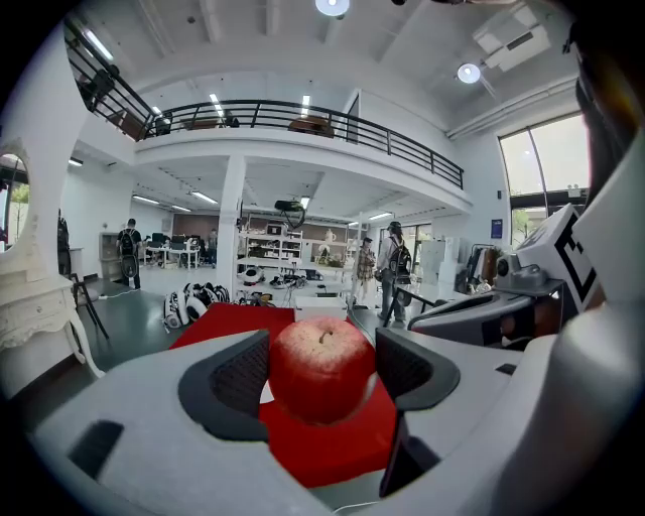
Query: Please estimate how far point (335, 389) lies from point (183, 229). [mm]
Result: 7977 millimeters
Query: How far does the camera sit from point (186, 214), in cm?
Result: 517.3 centimeters
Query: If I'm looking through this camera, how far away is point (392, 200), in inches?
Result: 145.9 inches
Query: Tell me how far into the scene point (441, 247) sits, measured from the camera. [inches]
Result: 142.1 inches
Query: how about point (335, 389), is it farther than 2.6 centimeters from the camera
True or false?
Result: true
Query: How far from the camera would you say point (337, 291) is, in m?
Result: 2.517 meters
